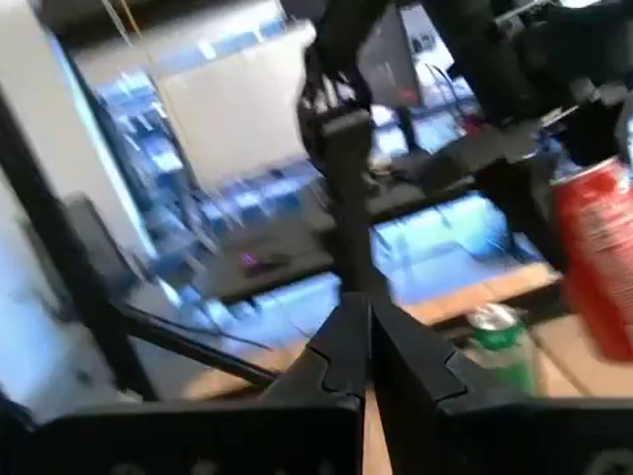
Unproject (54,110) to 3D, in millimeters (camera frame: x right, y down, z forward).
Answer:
(-1870, -911, 3120)

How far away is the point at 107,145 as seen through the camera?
3380 millimetres

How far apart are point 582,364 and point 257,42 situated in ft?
9.966

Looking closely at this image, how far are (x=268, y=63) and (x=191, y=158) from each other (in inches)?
34.50

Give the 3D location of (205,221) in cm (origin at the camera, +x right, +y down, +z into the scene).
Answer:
(-85.5, -12.8, 334.6)

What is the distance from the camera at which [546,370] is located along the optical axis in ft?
1.776

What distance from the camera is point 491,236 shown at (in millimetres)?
2872

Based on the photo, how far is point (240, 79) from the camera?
9.929 feet

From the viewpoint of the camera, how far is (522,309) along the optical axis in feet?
2.252

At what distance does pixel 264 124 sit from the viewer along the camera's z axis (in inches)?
122.65

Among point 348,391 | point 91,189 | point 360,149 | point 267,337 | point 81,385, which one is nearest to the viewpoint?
point 348,391

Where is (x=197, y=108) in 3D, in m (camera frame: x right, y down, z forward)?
(-0.844, -0.915, 3.072)

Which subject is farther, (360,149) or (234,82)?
(234,82)

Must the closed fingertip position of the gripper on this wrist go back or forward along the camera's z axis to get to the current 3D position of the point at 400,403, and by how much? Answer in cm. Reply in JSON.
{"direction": "back", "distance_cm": 3.4}

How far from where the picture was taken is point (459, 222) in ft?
10.730

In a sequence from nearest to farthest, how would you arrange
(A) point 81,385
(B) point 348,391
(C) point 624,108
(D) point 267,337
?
(B) point 348,391 < (C) point 624,108 < (D) point 267,337 < (A) point 81,385

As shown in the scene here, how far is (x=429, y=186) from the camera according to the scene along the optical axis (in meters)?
0.250

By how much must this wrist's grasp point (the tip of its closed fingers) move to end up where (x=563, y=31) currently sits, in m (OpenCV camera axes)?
(0.117, -0.129, 0.112)

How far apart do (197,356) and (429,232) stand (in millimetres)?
2874

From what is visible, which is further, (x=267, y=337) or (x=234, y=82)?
(x=234, y=82)

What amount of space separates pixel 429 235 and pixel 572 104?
3.113 m

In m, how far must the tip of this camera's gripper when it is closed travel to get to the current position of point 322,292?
2.837

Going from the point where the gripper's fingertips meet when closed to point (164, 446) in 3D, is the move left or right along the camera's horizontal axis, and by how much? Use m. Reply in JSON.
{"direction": "left", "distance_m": 0.028}

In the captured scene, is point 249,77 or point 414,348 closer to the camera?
point 414,348

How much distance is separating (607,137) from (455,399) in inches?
11.04

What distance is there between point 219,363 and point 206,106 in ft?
8.983

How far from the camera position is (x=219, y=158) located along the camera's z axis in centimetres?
317.8
